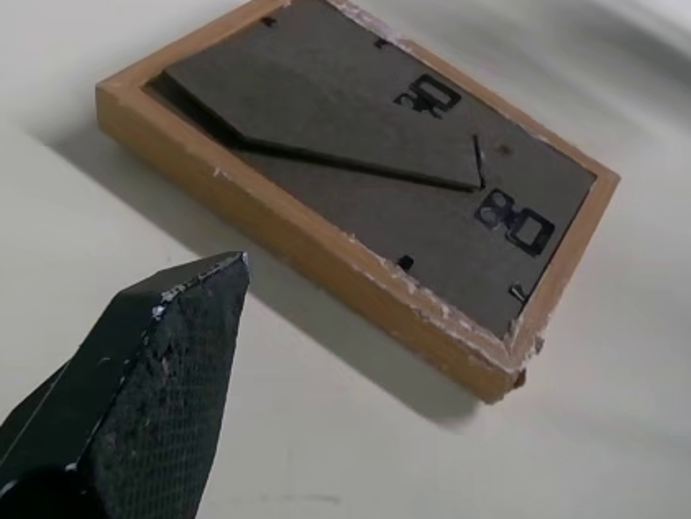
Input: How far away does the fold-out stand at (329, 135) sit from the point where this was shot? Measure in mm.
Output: Looks like 224 millimetres.
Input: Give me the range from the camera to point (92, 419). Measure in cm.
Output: 6.2 centimetres or so.
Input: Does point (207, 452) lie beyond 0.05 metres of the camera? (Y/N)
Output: Y
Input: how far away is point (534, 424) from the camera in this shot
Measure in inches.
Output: Roughly 8.0 inches.
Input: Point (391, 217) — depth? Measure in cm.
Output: The depth is 21.5 centimetres.
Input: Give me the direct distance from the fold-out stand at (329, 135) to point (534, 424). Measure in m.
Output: Approximately 0.118 metres.
